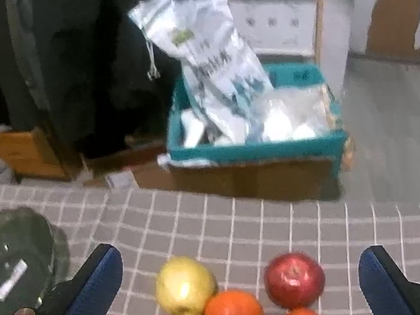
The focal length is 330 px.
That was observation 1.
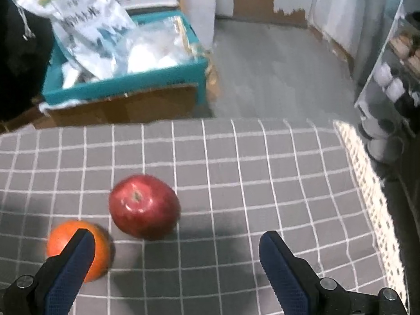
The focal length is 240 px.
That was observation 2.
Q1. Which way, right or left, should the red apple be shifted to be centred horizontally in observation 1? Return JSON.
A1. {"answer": "left"}

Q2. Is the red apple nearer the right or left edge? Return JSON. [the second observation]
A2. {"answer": "left"}

